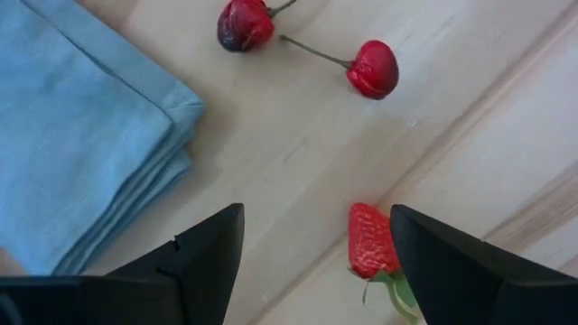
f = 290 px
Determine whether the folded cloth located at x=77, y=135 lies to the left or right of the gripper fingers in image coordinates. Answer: left
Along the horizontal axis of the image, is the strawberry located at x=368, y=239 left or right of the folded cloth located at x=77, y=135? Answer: right
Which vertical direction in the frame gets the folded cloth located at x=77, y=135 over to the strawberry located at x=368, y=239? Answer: down
